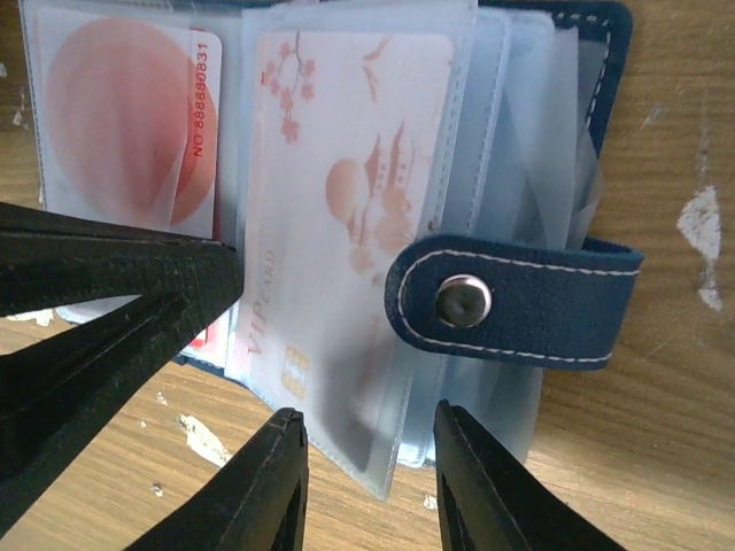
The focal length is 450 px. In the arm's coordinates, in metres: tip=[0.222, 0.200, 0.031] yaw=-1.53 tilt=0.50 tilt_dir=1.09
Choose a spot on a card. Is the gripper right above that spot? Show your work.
Card: at (350, 102)
Going straight down, the gripper lands at: (371, 431)
Offset right in the picture ≈ -0.005 m
Offset up in the picture ≈ 0.067 m
Picture right, in the arm's axes = (cos(yaw), sin(yaw)) = (cos(-1.53), sin(-1.53)) = (0.041, -0.999)
Picture up, in the arm's axes = (-sin(yaw), cos(yaw)) = (0.999, 0.041)
Move = offset right × picture right + offset up × picture up = -0.005 × (0.041, -0.999) + 0.067 × (0.999, 0.041) = (0.067, 0.008) m
Target = tip + move = (0.222, 0.200) + (0.067, 0.008) = (0.289, 0.208) m
Length of the move = √(0.067² + 0.008²) = 0.067 m
Lined up (within 0.02 m)? 0.067 ≥ 0.02, so no
